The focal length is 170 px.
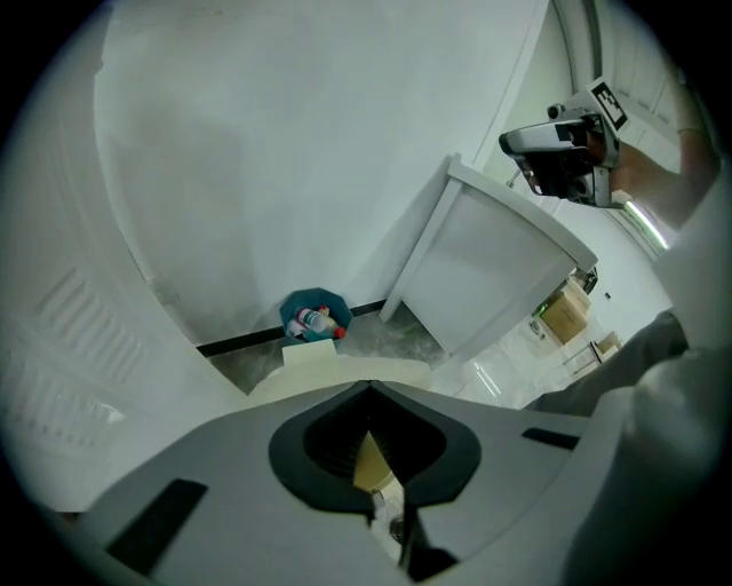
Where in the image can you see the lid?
(299, 364)

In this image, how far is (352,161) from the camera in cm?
34.9

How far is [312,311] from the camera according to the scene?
55.0cm

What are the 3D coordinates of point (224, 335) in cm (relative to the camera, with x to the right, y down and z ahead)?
(-50.5, 15.4, 51.1)

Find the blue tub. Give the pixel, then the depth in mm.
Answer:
[315, 317], 532 mm

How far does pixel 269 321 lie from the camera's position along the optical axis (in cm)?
59.1

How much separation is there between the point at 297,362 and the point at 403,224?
545mm

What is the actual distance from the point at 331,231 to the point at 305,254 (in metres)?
0.10

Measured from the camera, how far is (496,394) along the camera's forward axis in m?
0.78

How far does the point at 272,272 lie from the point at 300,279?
9.5 centimetres

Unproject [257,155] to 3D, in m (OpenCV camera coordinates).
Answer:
(-0.202, -0.262, 0.242)

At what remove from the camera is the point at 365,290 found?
778 mm

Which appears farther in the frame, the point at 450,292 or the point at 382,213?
the point at 450,292

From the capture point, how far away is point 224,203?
26.8 centimetres

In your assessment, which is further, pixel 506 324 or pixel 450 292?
pixel 450 292

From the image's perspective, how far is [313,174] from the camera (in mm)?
329

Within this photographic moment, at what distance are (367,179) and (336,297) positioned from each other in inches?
15.26

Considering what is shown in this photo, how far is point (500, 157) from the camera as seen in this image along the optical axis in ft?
1.94

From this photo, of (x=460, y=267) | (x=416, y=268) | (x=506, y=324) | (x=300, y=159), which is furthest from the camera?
(x=416, y=268)
